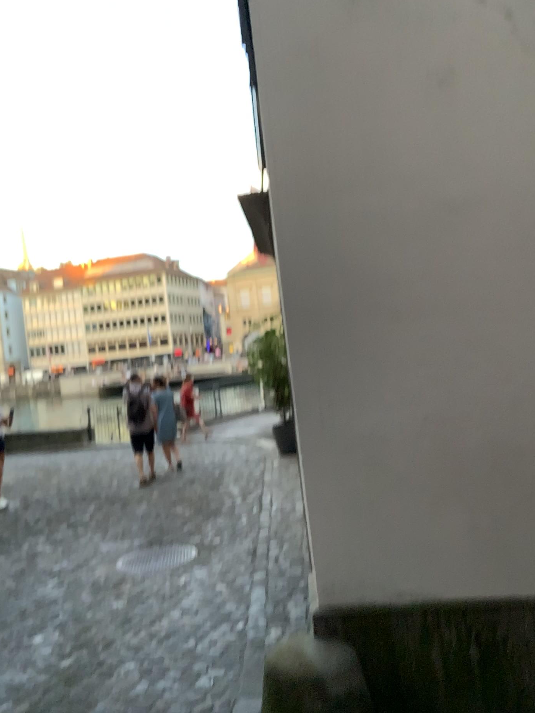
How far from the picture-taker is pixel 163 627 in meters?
4.00

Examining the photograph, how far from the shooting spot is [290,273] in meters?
2.44

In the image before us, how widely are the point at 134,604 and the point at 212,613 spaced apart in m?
0.59

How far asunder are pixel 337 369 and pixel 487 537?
2.78 ft

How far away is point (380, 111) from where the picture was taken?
2.34 meters

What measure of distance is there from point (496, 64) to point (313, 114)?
0.69 meters

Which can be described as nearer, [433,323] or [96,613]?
[433,323]

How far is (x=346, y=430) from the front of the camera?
241 cm

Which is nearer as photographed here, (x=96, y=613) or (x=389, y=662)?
(x=389, y=662)

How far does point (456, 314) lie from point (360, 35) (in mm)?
1120

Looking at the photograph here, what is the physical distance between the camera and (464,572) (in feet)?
7.76

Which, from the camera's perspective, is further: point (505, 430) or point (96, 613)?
point (96, 613)

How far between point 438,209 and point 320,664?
67.4 inches

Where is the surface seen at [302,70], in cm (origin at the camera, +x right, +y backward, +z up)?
(13, -238, 110)

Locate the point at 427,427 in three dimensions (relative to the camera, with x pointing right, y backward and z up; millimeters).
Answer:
(608, -2372, -269)

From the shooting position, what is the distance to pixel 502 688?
7.64 ft

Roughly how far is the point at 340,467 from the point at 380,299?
2.19 feet

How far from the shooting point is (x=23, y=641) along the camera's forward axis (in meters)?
3.83

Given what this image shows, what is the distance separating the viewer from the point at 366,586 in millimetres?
2415

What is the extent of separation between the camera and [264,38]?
2.37 m

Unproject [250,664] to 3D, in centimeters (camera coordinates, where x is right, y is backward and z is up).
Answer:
(-9, -341, -167)
